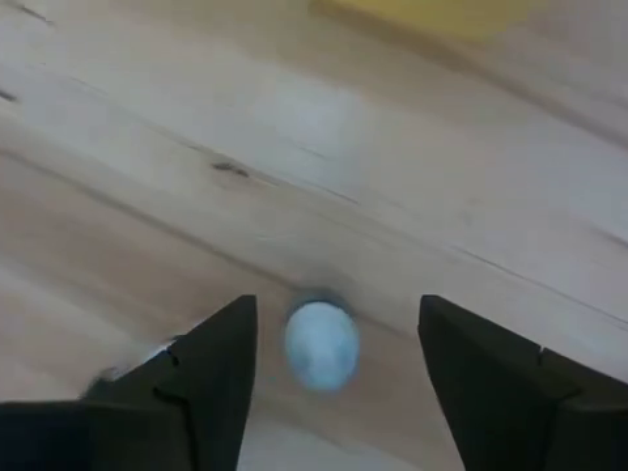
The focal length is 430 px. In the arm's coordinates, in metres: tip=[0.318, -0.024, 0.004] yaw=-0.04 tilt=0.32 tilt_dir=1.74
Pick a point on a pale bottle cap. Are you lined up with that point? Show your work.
Pale bottle cap: pixel (319, 343)
Spot straight below the gripper: (338, 305)
Offset right in the image: about -0.005 m
Offset up in the image: about -0.008 m
Image right, in the arm's axes = (cos(yaw), sin(yaw)) = (cos(-0.04), sin(-0.04)) = (0.999, -0.040)
Image up, in the arm's axes = (-sin(yaw), cos(yaw)) = (0.040, 0.999)
Move = offset right * image right + offset up * image up = -0.005 * (0.999, -0.040) + (-0.008) * (0.040, 0.999) = (-0.005, -0.008) m
Goal = tip + move = (0.318, -0.024) + (-0.005, -0.008) = (0.313, -0.032) m
Distance to move = sqrt((-0.005)^2 + (-0.008)^2) = 0.009 m
Lined up (within 0.02 m)? 0.009 < 0.02, so yes
